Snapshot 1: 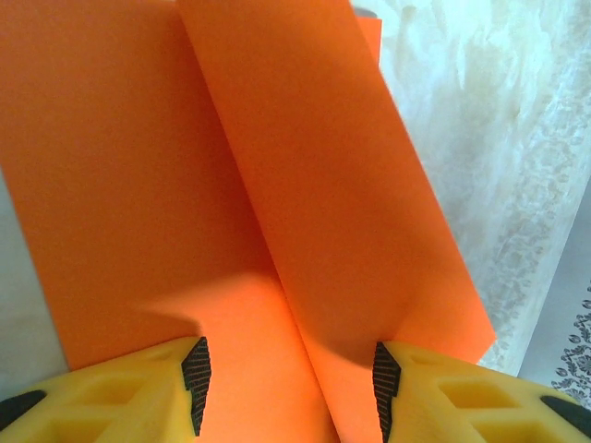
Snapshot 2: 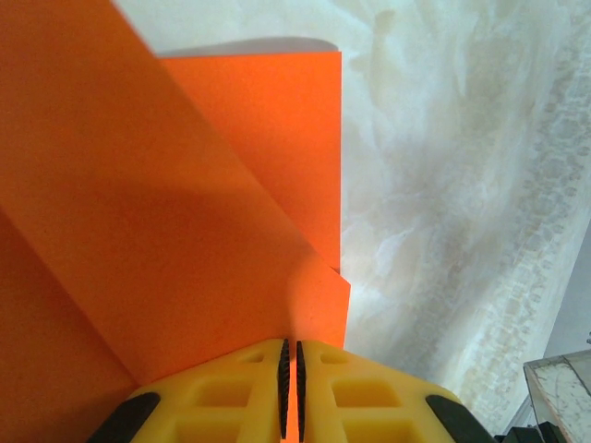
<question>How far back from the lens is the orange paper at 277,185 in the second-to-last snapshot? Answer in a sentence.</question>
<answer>The orange paper at 277,185 in the second-to-last snapshot has a depth from the camera of 0.084 metres.</answer>
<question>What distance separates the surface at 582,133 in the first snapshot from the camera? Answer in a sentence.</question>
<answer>The z-distance from the camera to the surface at 582,133 in the first snapshot is 0.364 metres.</answer>
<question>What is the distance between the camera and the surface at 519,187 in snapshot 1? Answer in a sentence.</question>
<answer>Looking through the camera, the surface at 519,187 in snapshot 1 is about 0.259 metres away.</answer>
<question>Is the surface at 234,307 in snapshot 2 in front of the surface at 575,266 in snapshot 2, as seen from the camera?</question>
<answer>Yes</answer>
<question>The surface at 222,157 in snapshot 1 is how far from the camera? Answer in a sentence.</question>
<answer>Judging by eye, the surface at 222,157 in snapshot 1 is 0.083 metres from the camera.</answer>
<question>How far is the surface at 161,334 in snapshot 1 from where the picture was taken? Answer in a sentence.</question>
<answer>In camera coordinates, the surface at 161,334 in snapshot 1 has a depth of 0.085 metres.</answer>
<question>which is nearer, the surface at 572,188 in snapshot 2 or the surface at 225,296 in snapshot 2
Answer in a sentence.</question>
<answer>Depth-wise, of the surface at 572,188 in snapshot 2 and the surface at 225,296 in snapshot 2, the nearer is the surface at 225,296 in snapshot 2.</answer>
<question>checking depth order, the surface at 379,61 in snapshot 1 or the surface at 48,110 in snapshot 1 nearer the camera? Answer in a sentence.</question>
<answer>Of the surface at 379,61 in snapshot 1 and the surface at 48,110 in snapshot 1, the one in front from the camera's view is the surface at 48,110 in snapshot 1.</answer>
